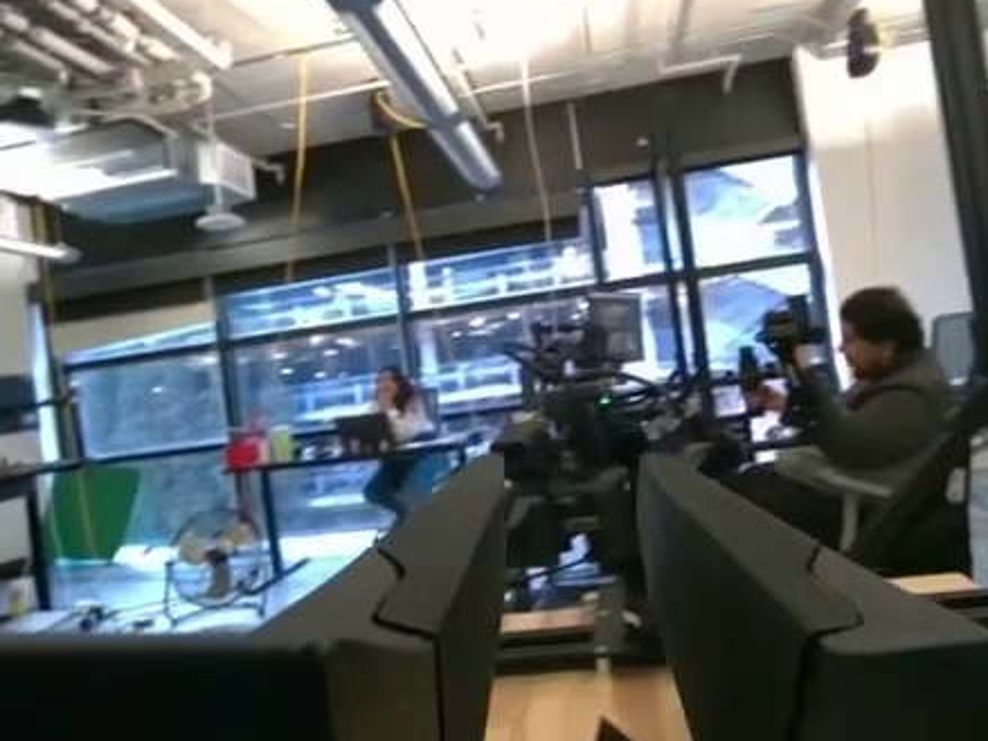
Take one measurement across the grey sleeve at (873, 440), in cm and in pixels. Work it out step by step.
Physical span ~ 18.6 cm
Edges: (872, 468), (875, 396)
Span in pixels = sqrt((875 - 872)**2 + (468 - 396)**2) = 72 px
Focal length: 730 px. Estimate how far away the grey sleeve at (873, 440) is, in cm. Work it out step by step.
Distance from the camera = focal length * physical span / span in pixels = 730 * 18.6 / 72 = 188.6 cm
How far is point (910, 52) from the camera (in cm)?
377.8
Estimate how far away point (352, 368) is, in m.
4.46
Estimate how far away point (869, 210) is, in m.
3.86
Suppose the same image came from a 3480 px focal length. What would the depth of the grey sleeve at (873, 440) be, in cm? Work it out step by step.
Distance from the camera = focal length * physical span / span in pixels = 3480 * 18.6 / 72 = 899.0 cm
